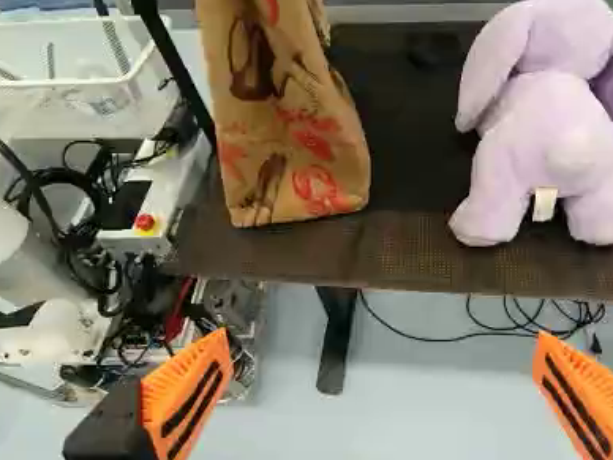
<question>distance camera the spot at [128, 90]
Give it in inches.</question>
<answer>26.1 inches from the camera.</answer>
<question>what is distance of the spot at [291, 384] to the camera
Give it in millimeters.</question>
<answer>It's roughly 1018 millimeters from the lens.</answer>
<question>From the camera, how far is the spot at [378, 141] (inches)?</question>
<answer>It's about 22.8 inches away.</answer>
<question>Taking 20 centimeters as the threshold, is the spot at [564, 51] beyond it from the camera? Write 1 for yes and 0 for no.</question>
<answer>1</answer>
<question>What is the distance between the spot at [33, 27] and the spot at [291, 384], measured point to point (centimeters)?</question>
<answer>That's roughly 95.0 centimeters.</answer>
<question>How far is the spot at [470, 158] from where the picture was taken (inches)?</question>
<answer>Roughly 20.3 inches.</answer>
